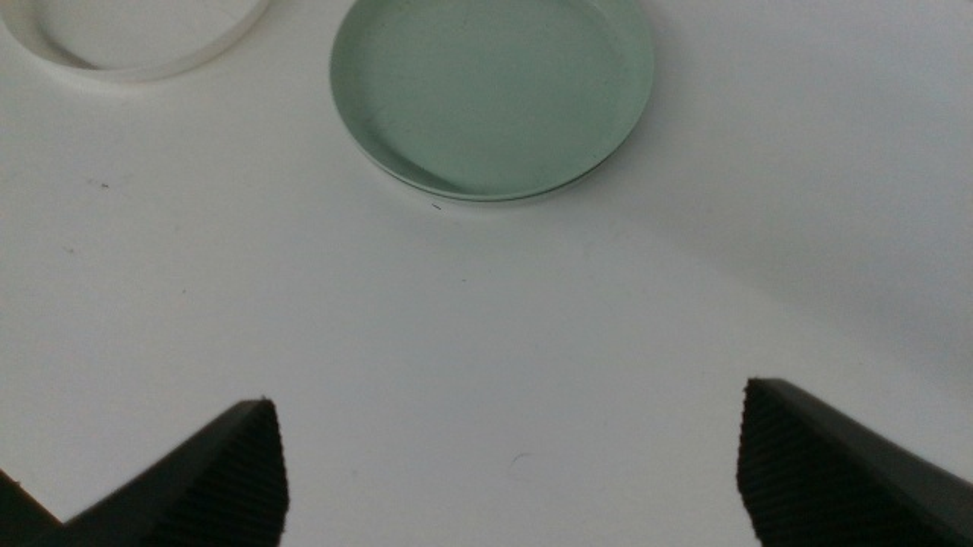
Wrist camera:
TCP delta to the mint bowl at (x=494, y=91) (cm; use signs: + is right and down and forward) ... [-0.2, -3.4, 32.2]
